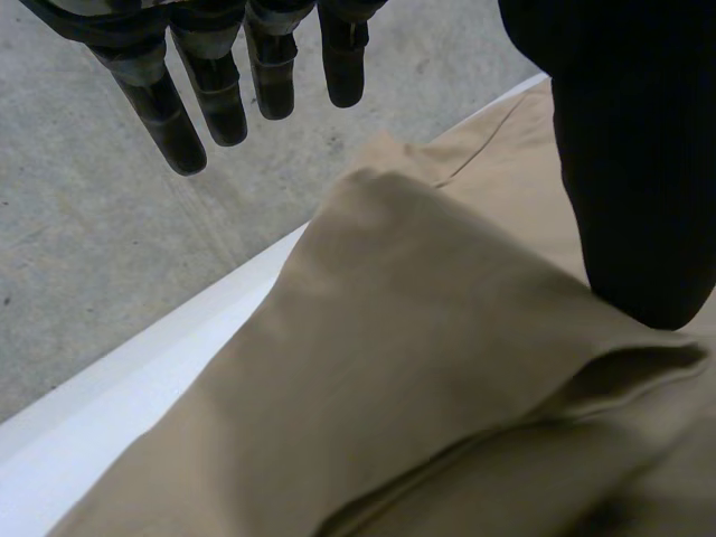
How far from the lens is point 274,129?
1.859 feet

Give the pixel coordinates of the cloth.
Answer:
(448,324)

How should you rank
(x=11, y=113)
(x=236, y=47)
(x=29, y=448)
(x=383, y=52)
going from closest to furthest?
(x=29, y=448)
(x=11, y=113)
(x=236, y=47)
(x=383, y=52)

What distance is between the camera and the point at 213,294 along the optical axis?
1.593ft

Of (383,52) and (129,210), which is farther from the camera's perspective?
(383,52)

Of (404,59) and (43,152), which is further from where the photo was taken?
(404,59)

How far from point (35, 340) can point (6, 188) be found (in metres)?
0.155

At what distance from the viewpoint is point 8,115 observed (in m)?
0.429

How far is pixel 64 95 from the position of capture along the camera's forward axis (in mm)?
451

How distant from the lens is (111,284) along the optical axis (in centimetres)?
47.9

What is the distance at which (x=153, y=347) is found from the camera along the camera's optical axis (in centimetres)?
41.3

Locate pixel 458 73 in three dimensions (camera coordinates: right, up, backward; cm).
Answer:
(16.4, 33.0, -72.3)

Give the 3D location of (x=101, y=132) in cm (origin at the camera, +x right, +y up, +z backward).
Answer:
(-27.8, 15.1, -46.9)

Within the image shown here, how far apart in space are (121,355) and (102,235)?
13.2 centimetres

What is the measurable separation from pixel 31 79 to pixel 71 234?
6.18 inches

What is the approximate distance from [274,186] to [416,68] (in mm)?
306

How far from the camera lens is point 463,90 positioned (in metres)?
0.732

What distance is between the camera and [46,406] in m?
0.410
